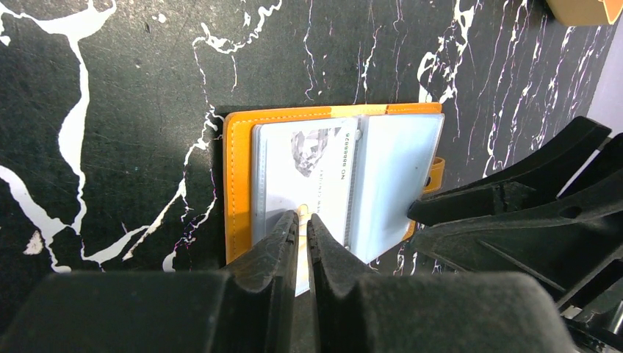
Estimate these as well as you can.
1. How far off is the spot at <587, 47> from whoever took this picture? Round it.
43 cm
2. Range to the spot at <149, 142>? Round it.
11 cm
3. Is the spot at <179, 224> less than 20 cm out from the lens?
Yes
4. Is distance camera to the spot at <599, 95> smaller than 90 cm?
Yes
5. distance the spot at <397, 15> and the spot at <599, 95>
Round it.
59 cm
